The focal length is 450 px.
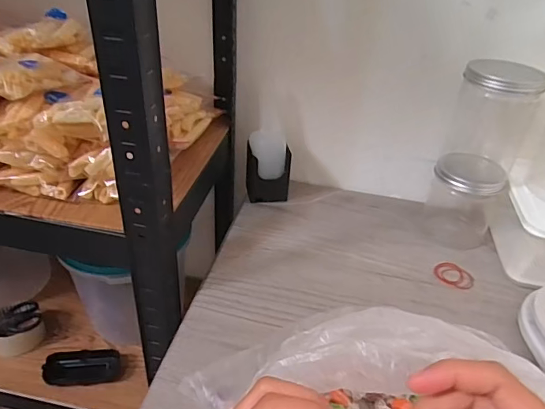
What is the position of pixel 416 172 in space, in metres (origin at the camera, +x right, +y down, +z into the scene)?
(0.225, -0.050, 0.705)

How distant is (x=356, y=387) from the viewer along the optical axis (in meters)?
0.29

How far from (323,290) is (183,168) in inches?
9.13

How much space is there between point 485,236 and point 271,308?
0.34 meters

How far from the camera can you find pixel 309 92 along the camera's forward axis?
681mm

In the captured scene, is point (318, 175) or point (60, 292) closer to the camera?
point (318, 175)

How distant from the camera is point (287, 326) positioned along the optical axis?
47.9 cm

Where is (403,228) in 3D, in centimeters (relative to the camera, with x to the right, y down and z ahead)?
(19.3, 3.5, 66.3)

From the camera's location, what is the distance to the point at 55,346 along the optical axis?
2.561 ft

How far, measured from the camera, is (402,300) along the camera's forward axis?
536 mm

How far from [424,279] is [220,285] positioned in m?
0.26

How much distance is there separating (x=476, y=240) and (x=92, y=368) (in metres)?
0.62

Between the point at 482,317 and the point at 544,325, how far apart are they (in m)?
0.06

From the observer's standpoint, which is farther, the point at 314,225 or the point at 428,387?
the point at 314,225

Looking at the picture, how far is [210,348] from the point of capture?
45.9 centimetres

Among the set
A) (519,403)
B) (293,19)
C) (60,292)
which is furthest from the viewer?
(60,292)

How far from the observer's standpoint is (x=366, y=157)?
0.72 meters

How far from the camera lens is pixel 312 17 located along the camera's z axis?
63.0 cm

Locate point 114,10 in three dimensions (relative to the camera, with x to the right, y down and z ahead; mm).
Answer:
(-116, -143, 333)

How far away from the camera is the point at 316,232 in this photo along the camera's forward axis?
2.127 ft

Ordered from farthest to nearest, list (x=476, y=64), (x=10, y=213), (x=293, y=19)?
1. (x=293, y=19)
2. (x=476, y=64)
3. (x=10, y=213)

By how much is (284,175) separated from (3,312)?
1.770 feet
